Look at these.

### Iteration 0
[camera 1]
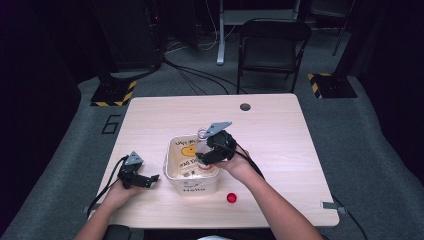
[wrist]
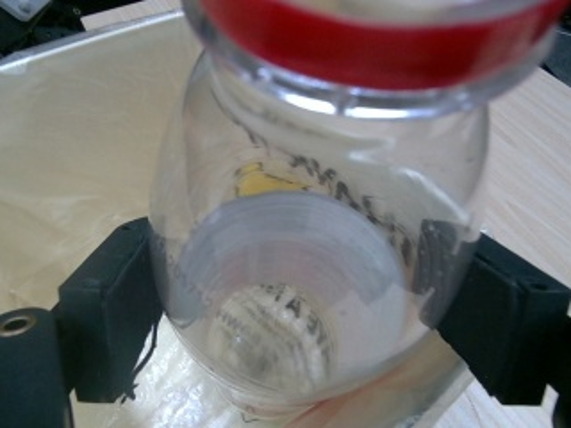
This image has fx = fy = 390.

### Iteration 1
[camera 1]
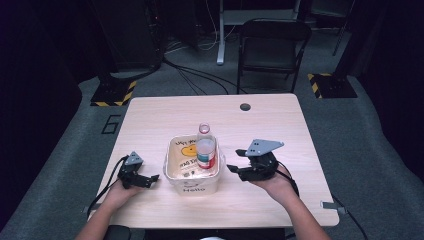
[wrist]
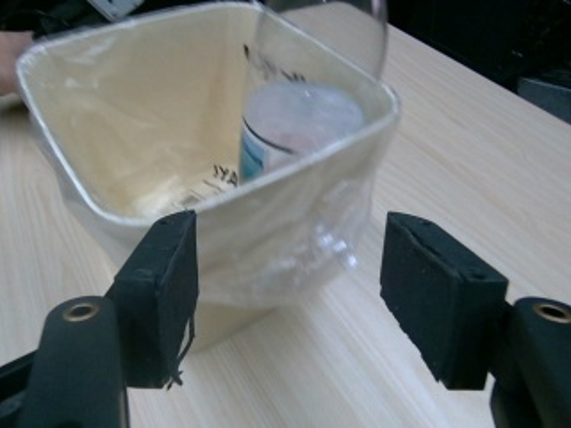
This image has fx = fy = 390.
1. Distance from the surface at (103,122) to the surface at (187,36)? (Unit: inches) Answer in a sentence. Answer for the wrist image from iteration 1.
The surface at (187,36) and the surface at (103,122) sit about 3.2 inches from each other.
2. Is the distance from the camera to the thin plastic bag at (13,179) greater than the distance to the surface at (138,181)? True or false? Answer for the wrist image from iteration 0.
false
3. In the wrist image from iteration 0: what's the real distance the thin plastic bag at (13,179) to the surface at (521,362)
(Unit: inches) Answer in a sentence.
A string stretched from the thin plastic bag at (13,179) to the surface at (521,362) would measure 7.0 inches.
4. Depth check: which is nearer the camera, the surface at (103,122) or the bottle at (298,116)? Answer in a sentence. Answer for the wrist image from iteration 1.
Comparing how far the surface at (103,122) and the bottle at (298,116) are from the camera, the nearer is the bottle at (298,116).
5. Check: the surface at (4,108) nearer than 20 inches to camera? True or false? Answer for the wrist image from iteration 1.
true
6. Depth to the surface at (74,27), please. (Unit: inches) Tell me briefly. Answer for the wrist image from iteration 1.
The camera depth at the surface at (74,27) is 12.4 inches.
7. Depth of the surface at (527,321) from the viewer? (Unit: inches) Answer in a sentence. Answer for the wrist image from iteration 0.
Seen from the camera, the surface at (527,321) lies at a depth of 2.8 inches.
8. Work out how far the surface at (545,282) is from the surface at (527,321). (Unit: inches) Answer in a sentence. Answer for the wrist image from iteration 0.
A string stretched from the surface at (545,282) to the surface at (527,321) would measure 0.3 inches.
